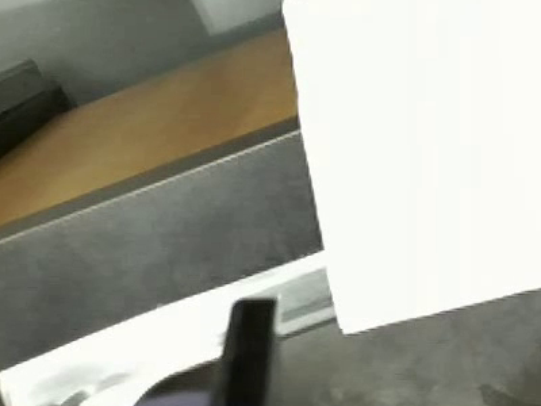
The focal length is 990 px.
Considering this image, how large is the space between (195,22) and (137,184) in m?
0.823

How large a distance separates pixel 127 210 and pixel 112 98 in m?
0.769

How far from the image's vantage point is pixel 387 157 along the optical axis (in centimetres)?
43.1

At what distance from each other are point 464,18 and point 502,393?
0.927 feet

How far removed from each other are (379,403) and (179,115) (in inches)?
11.44

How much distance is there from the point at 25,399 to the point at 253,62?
514 mm

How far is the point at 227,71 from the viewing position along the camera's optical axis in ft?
3.139

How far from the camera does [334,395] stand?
2.045 ft

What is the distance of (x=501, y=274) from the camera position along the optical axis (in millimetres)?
441

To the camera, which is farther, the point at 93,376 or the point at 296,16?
the point at 93,376

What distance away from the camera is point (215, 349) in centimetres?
47.2

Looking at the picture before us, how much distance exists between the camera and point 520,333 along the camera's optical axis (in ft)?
1.953

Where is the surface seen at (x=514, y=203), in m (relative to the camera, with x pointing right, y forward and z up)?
(0.108, 0.430, 0.000)

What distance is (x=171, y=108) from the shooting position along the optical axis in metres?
0.850

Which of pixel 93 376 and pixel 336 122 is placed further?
pixel 93 376

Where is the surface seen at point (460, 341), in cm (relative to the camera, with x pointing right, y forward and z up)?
(11.7, 60.2, -8.6)

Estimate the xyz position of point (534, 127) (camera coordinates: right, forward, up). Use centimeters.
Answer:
(11.4, 42.1, 3.3)

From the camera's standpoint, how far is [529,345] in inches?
23.53

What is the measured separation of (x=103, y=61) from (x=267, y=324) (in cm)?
116.0

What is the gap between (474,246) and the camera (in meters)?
0.437
